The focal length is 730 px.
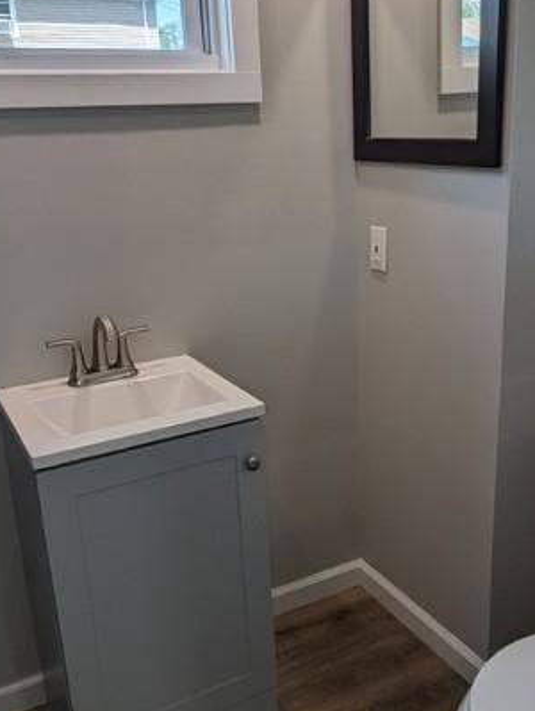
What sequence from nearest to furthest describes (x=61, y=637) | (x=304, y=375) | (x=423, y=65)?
(x=61, y=637)
(x=423, y=65)
(x=304, y=375)

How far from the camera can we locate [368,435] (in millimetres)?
2223

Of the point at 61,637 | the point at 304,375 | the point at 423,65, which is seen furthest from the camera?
the point at 304,375

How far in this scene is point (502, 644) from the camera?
6.13ft

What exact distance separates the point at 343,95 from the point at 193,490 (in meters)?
1.16

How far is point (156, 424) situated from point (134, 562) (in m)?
0.29

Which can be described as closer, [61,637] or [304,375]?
[61,637]

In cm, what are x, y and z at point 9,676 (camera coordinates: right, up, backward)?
(-67, -84, -192)

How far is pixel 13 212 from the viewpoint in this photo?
1.68 metres

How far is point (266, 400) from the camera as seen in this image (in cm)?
210

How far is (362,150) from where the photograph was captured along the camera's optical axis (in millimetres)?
1992

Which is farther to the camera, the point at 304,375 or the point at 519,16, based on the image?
the point at 304,375

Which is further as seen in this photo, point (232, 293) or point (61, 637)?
point (232, 293)

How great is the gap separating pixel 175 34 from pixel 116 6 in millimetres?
156

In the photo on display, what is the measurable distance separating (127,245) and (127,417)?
16.7 inches

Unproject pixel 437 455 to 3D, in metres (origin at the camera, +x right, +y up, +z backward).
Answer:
(0.46, -0.27, -1.92)

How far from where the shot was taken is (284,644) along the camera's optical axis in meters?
2.14

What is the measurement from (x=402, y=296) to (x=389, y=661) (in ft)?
3.37

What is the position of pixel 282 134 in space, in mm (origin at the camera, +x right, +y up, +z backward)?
(43, 589, -1935)

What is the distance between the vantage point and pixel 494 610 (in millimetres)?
1824

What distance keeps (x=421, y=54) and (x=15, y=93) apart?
969 mm

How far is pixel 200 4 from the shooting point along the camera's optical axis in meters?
1.85

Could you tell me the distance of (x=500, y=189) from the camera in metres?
1.57
